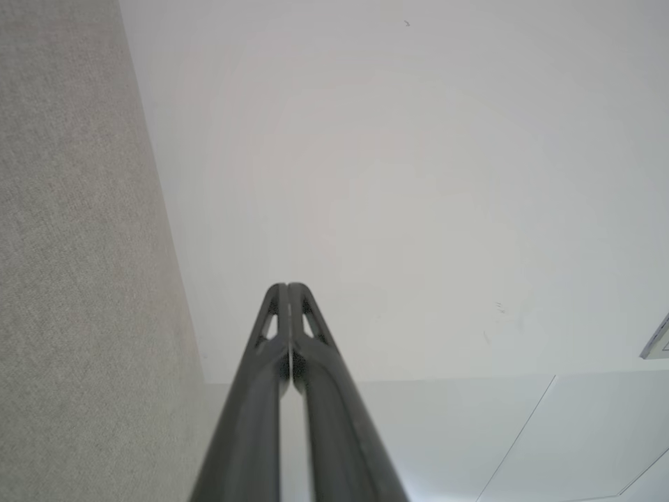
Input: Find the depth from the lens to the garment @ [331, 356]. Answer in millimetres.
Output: Not in this picture
